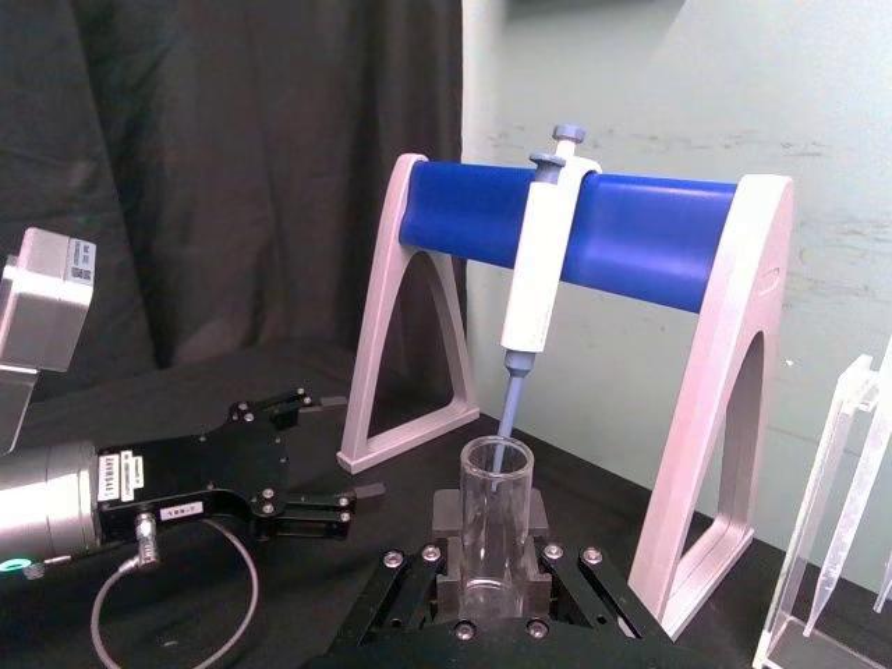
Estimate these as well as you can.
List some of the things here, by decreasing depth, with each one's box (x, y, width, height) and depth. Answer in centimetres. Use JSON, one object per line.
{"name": "white pipette", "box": [498, 125, 103, 311], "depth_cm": 31.7}
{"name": "blue pipette stand", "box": [337, 155, 456, 482], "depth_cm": 27.3}
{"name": "white pipette", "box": [803, 340, 89, 297], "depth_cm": 26.4}

